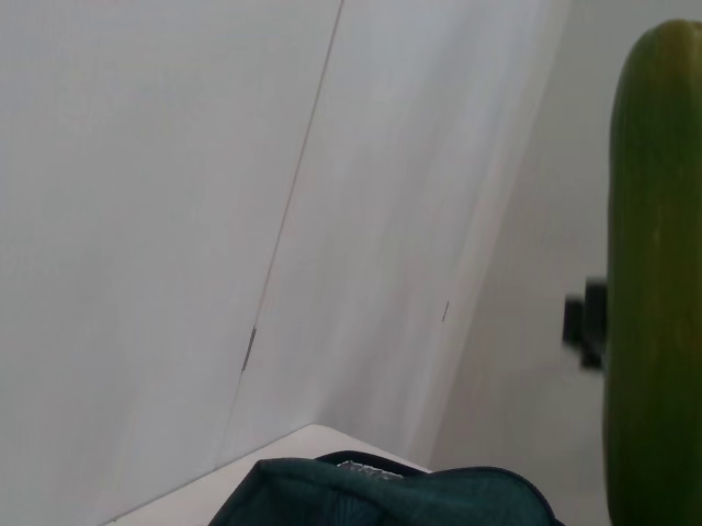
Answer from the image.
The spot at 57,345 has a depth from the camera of 40 cm.
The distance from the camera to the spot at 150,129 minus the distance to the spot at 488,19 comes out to -55 cm.
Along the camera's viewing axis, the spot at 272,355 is 66 cm out.
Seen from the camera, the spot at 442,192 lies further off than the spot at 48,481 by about 59 cm.
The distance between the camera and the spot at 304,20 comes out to 53 cm.
